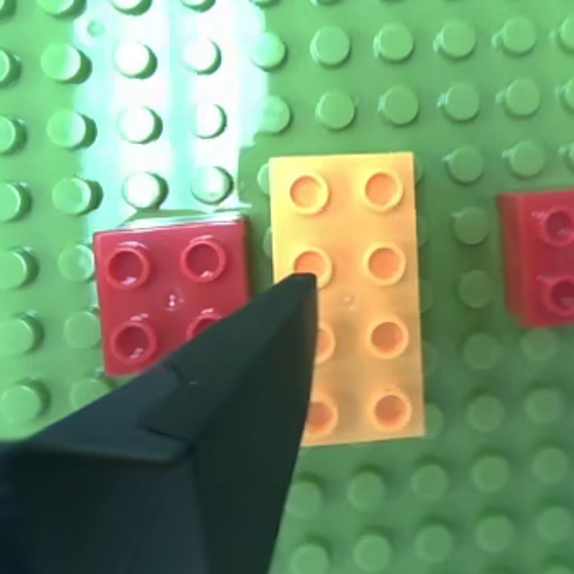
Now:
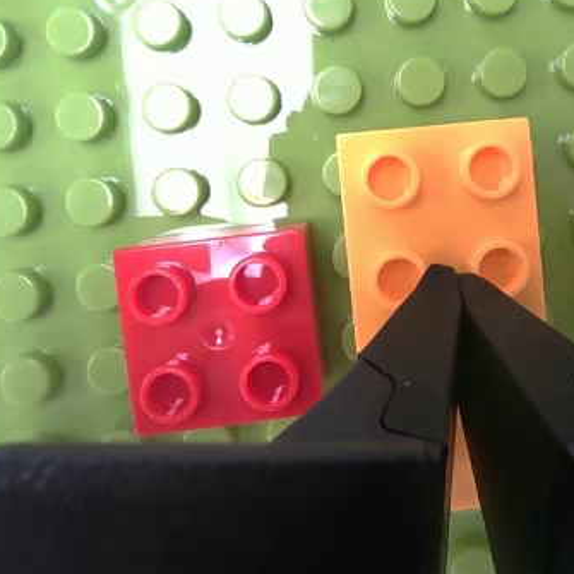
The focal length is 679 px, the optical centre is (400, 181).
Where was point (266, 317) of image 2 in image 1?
[209, 287]
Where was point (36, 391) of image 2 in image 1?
[23, 344]
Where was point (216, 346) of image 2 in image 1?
[170, 308]
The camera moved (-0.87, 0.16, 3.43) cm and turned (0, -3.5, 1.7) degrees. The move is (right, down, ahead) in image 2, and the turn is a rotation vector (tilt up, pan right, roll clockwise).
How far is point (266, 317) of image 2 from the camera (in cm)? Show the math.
Match in image 1: (209, 287)
Lens distortion: small
Corrected for the turn = (209, 287) rotated by (0, 3.5, -1.7) degrees = (256, 290)
Disparity in y = 290 - 317 = -27 px
Pixels from centre = 290 - 181 = 109 px
Depth = (focal length × move down - pixels from centre × move ahead) / disparity = (679 × 0.16 - 109 × 3.43) / (-27) = (108.64 - 373.87) / (-27) = -265.23 / (-27) = 9.8 cm
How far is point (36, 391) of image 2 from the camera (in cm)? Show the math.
Match in image 1: (23, 344)
Lens distortion: small
Corrected for the turn = (23, 344) rotated by (0, 3.5, -1.7) degrees = (80, 349)
Disparity in x = 80 - 36 = 44 px
Pixels from centre = 80 - 400 = -320 px
Depth = (focal length × move right - pixels from centre × move ahead) / disparity = (679 × (-0.87) - (-320) × 3.43) / 44 = (-590.73 - (-1097.6)) / 44 = 506.87 / 44 = 11.5 cm
